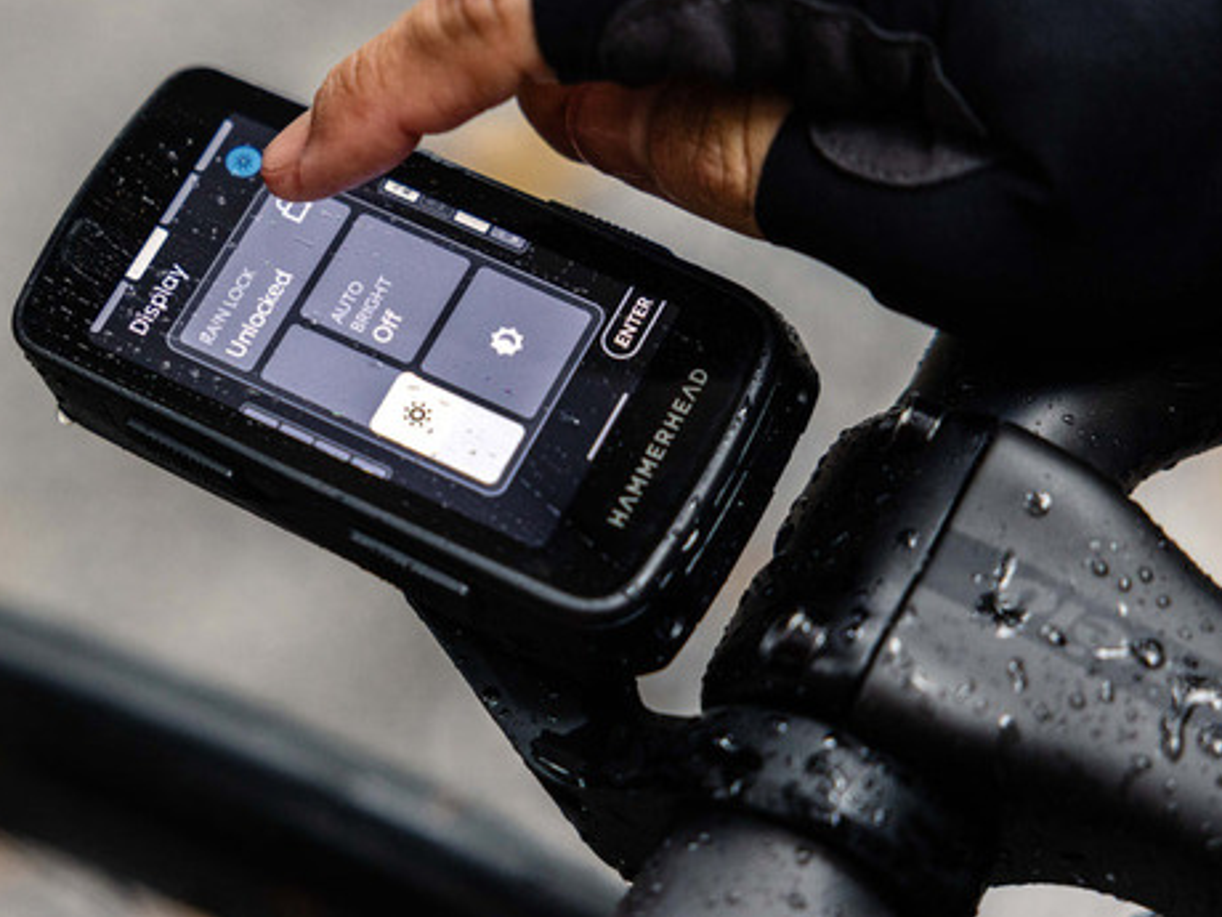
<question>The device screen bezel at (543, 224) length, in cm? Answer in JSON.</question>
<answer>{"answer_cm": 9.7}</answer>
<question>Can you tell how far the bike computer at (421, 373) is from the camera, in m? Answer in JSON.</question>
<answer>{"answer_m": 0.402}</answer>
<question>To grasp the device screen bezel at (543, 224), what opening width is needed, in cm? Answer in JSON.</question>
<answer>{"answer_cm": 4.7}</answer>
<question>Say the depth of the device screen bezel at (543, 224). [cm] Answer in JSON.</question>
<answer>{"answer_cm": 40.9}</answer>
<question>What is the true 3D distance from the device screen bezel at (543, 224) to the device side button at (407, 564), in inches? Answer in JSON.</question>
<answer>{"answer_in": 2.2}</answer>
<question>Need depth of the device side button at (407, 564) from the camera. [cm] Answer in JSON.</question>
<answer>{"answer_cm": 38.7}</answer>
